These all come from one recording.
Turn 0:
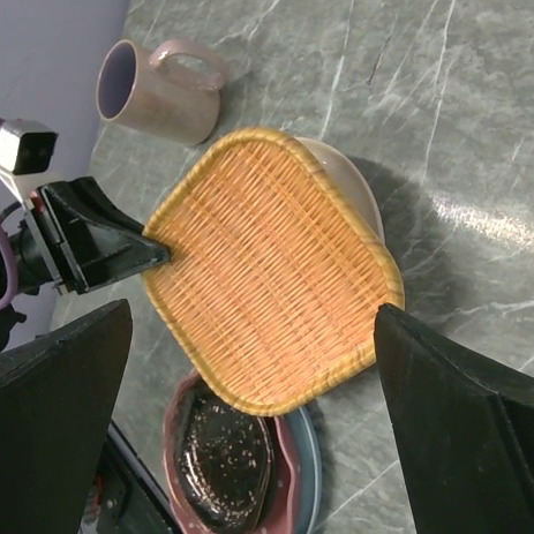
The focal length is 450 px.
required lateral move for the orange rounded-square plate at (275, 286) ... right
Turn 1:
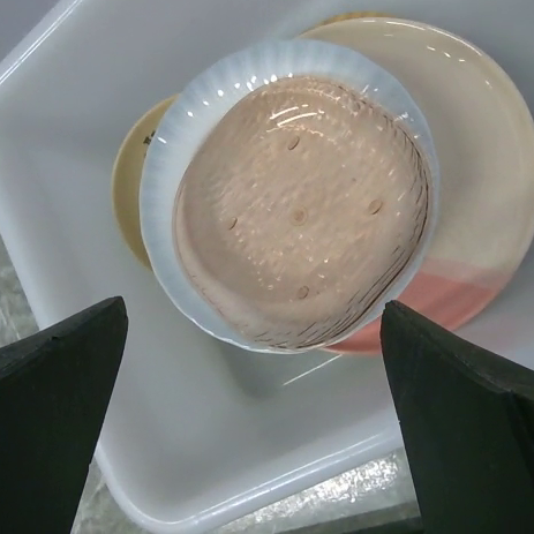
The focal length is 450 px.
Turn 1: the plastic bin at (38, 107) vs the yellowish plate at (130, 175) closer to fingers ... yellowish plate
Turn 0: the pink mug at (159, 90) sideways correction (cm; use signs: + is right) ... -10.9
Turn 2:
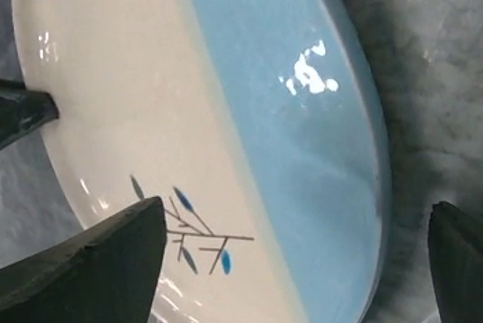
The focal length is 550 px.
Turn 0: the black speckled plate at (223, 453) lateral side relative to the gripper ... left
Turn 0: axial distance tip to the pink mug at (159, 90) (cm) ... 35.3
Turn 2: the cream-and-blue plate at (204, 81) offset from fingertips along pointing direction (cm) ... 5.9
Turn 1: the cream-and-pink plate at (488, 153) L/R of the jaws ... right
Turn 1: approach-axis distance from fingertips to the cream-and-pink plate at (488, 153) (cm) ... 13.3
